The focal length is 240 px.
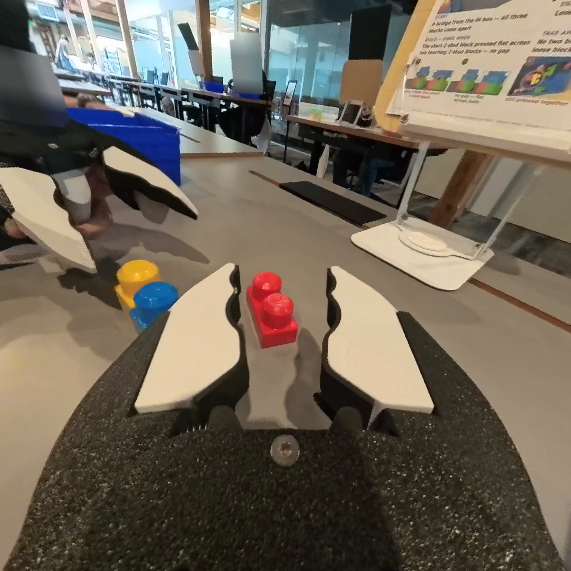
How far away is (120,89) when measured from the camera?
478.7 centimetres

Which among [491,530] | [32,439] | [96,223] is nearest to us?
[491,530]

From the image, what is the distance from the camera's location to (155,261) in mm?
282

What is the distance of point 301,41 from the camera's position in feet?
14.24

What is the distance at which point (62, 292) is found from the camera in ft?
0.74

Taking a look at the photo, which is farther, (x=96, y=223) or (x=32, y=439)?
(x=96, y=223)

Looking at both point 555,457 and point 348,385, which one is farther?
point 555,457

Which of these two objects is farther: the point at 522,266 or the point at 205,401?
the point at 522,266

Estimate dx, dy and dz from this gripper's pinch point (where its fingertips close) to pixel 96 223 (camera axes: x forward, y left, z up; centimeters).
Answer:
(9.1, 18.4, 5.0)

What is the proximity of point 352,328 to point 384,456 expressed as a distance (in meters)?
0.04

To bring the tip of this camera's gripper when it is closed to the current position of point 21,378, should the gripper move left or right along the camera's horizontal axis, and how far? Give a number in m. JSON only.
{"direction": "left", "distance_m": 0.177}

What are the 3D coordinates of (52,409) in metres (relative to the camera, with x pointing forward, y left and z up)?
(0.149, 0.145, -0.077)

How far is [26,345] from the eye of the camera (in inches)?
7.08

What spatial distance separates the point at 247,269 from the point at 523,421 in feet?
0.92

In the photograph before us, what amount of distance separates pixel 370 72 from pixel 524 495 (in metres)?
2.16

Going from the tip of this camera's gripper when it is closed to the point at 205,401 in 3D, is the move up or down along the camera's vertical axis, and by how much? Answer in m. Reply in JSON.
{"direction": "down", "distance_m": 0.041}

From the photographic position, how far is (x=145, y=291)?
15.9 centimetres

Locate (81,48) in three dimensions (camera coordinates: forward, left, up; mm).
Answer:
(4822, 4116, 4768)

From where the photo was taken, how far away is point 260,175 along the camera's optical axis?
63.2cm

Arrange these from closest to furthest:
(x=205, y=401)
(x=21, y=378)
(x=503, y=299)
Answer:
(x=205, y=401) < (x=21, y=378) < (x=503, y=299)

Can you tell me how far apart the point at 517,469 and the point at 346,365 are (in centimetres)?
3.9

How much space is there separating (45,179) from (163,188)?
0.248 feet

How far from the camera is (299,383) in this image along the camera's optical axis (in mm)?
183

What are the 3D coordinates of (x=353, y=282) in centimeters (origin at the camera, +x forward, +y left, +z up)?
(10.9, -3.1, 0.2)

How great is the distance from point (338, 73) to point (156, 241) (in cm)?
523.3

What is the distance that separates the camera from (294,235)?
15.06 inches

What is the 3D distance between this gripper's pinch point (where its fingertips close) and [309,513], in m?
0.11
